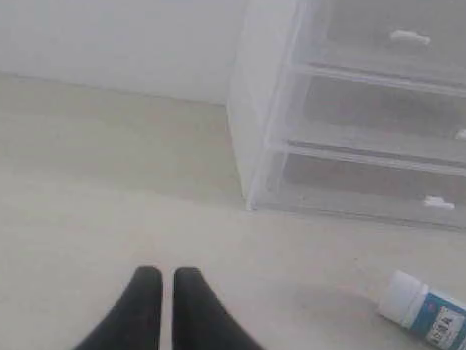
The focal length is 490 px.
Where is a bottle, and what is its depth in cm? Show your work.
Location: (448, 324)
Opposite edges: (426, 340), (448, 297)
Size in pixels = sqrt((448 - 426)^2 + (340 - 297)^2) = 48 px
Actual size: about 3.4 cm
Depth = focal length * actual size / size in pixels = 490 * 3.4 / 48 = 34.7 cm
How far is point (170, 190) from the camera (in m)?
0.47
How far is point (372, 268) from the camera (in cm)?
41.8
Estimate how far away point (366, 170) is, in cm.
46.0
